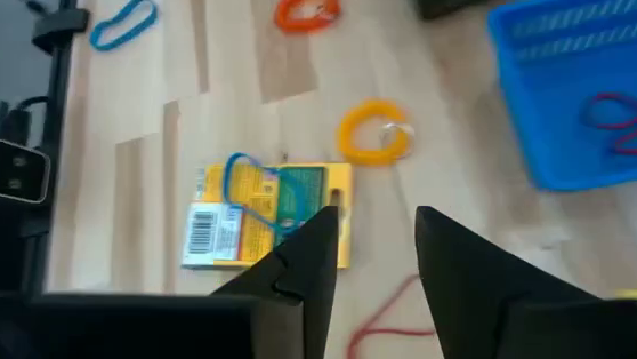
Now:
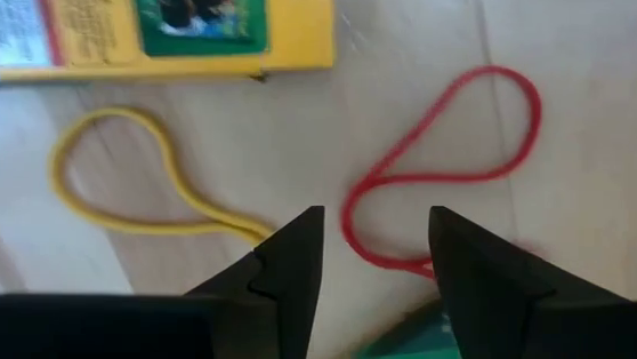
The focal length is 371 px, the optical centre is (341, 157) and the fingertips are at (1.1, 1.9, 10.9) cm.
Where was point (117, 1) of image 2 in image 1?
[266, 237]
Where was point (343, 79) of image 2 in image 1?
[353, 274]
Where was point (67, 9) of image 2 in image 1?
[248, 239]
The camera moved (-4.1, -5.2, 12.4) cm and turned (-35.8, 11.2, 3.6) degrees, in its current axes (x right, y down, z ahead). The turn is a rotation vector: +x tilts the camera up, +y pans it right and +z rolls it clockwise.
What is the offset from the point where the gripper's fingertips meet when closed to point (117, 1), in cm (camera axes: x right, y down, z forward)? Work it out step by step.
In image 1: (266, 237)
Lens distortion: small
Corrected for the turn = (266, 237) rotated by (35.8, -11.2, -3.6) degrees = (174, 0)
Disparity in x = 174 - 117 = 57 px
Pixels from centre = 174 - 341 = -167 px
Depth = (focal length · move right - pixels from centre · move ahead) / disparity = (371 · (-4.1) - (-167) · 12.4) / 57 = (-1521.1 - (-2070.8)) / 57 = 549.7 / 57 = 9.6 cm
Right of the camera = (x - centre x) · depth / focal length = (117 - 341) · 9.6 / 371 = -5.8 cm
Down from the camera = (y - centre y) · depth / focal length = (1 - 157) · 9.6 / 371 = -4.0 cm
Offset = (right, down, depth) - fingertips = (-5.8, -4.0, 9.6) - (1.1, 1.9, 10.9) = (-6.9, -5.9, -1.3) cm
Between the fingers? no
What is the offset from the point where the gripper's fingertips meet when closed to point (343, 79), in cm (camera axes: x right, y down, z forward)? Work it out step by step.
In image 1: (353, 274)
Lens distortion: small
Corrected for the turn = (353, 274) rotated by (35.8, -11.2, -3.6) degrees = (277, 35)
Disparity in x = 277 - 343 = -66 px
Pixels from centre = 277 - 341 = -64 px
Depth = (focal length · move right - pixels from centre · move ahead) / disparity = (371 · (-4.1) - (-64) · 12.4) / (-66) = (-1521.1 - (-793.6)) / (-66) = -727.5 / (-66) = 11.0 cm
Right of the camera = (x - centre x) · depth / focal length = (343 - 341) · 11.0 / 371 = 0.1 cm
Down from the camera = (y - centre y) · depth / focal length = (79 - 157) · 11.0 / 371 = -2.3 cm
Offset = (right, down, depth) - fingertips = (0.1, -2.3, 11.0) - (1.1, 1.9, 10.9) = (-1.0, -4.2, 0.1) cm
Between the fingers? no
